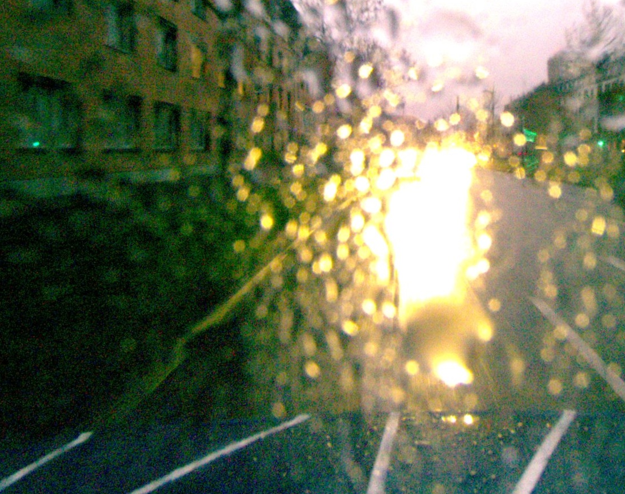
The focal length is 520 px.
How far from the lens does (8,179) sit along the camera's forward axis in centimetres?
1411

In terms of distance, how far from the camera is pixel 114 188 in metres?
18.8

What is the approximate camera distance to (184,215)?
40.7 feet

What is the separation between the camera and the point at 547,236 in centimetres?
925

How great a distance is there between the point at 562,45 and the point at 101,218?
61.7ft

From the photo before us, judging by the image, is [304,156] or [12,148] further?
[304,156]

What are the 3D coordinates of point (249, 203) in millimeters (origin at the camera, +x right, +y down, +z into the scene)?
(-1583, -1207, 14354)

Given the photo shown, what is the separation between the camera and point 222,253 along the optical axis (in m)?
7.94

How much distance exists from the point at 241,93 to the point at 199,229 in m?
25.3

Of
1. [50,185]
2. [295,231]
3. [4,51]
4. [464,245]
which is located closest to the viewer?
[464,245]

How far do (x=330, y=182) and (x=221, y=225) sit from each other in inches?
505

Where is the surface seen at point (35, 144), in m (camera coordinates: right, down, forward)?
(-7.71, -3.02, 15.90)

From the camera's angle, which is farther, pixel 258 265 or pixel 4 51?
pixel 4 51

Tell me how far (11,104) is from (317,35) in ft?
39.0

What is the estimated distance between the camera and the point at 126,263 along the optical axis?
744 cm

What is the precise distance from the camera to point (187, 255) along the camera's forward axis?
785 centimetres

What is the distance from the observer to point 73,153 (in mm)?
16426

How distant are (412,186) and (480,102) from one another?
2719 cm

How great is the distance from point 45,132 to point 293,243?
10637 millimetres

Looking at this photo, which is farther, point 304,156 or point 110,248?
point 304,156

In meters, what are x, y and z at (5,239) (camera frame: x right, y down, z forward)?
(-4.96, -0.22, 9.61)

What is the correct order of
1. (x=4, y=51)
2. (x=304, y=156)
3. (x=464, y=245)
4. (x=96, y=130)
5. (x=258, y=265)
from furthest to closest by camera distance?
(x=304, y=156)
(x=96, y=130)
(x=4, y=51)
(x=464, y=245)
(x=258, y=265)

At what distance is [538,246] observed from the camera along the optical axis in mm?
8527
